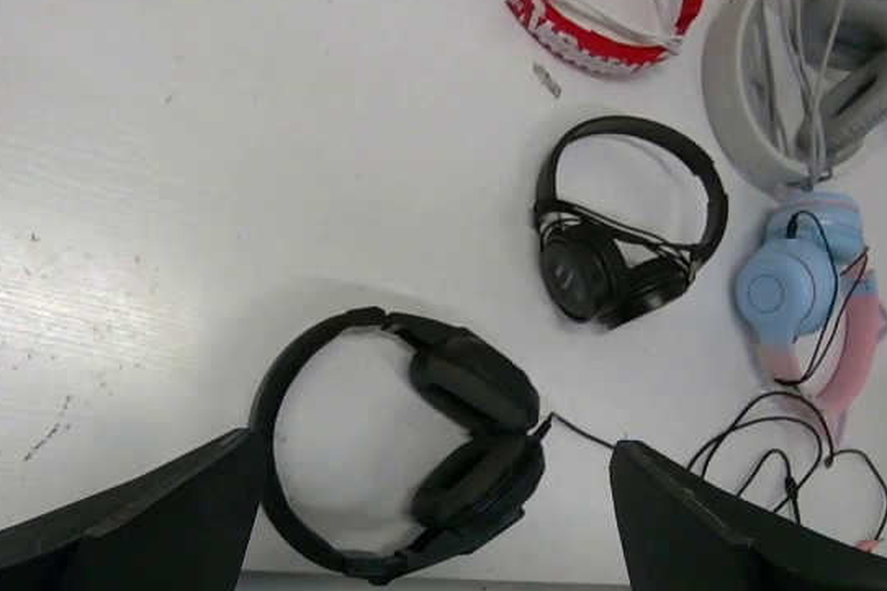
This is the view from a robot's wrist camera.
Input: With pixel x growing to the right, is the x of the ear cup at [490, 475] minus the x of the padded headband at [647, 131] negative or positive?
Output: negative
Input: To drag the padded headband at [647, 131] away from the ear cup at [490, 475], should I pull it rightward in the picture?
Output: yes
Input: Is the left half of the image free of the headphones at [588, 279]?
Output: yes
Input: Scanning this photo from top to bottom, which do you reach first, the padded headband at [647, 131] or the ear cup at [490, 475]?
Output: the padded headband
